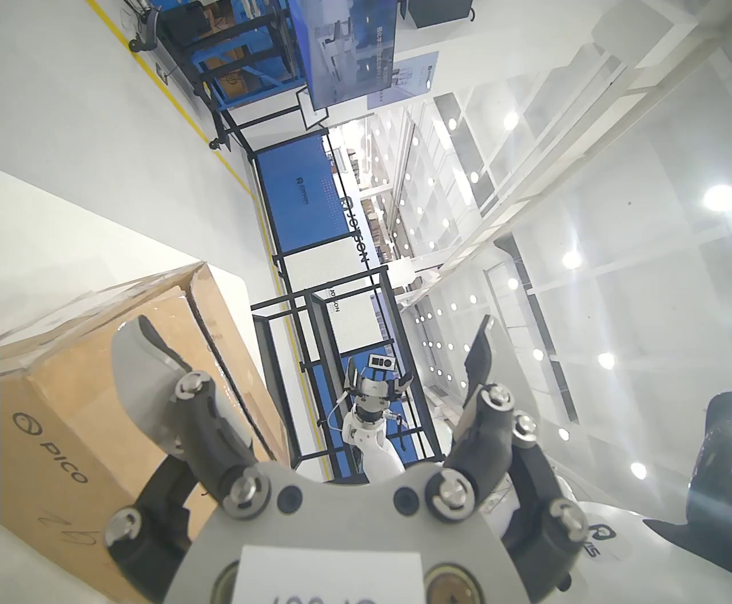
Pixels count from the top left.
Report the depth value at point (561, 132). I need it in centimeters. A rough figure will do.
406 centimeters.
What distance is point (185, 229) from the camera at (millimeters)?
1718 millimeters.
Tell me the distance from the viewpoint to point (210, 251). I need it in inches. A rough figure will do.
77 inches.
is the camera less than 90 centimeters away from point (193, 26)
No.
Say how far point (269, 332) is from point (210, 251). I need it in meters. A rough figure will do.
0.90 meters.
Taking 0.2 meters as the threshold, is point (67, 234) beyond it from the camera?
Yes.
